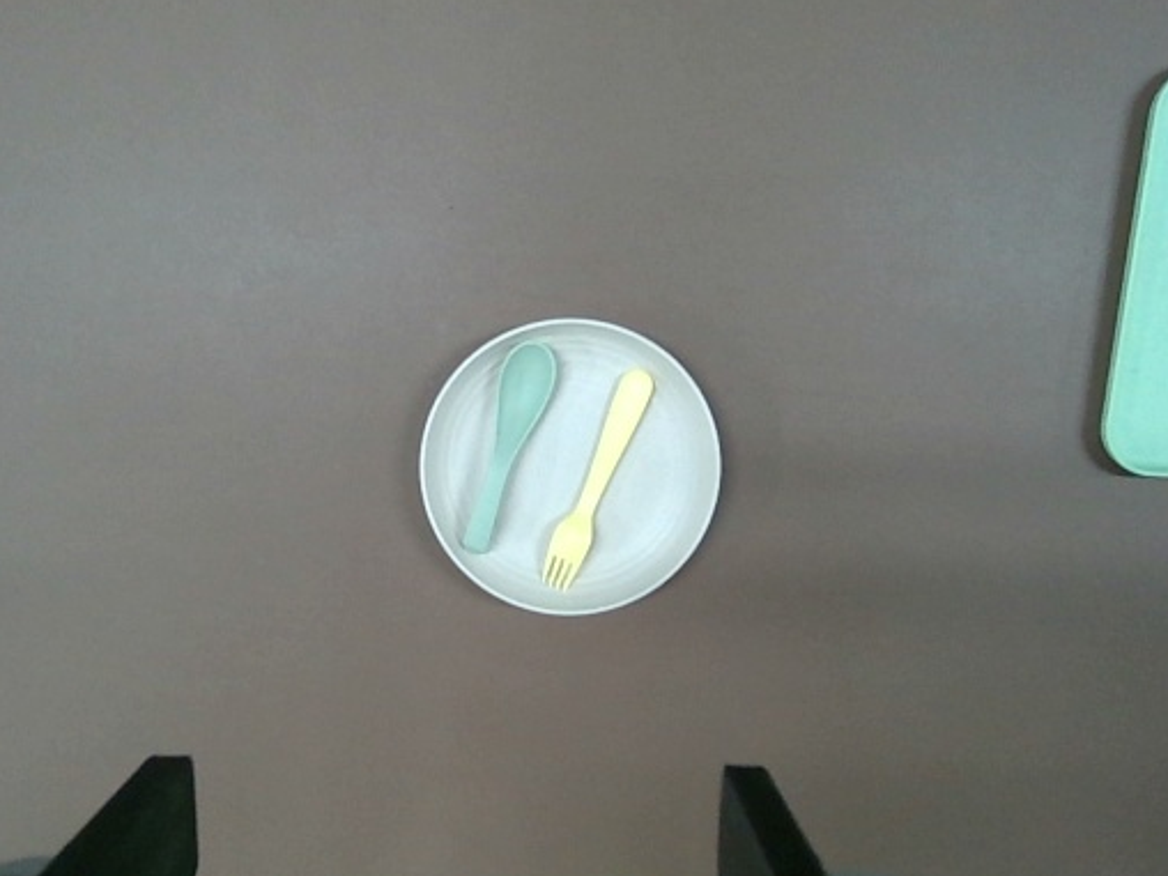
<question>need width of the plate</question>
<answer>~0.202 m.</answer>
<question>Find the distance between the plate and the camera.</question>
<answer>~0.610 m.</answer>
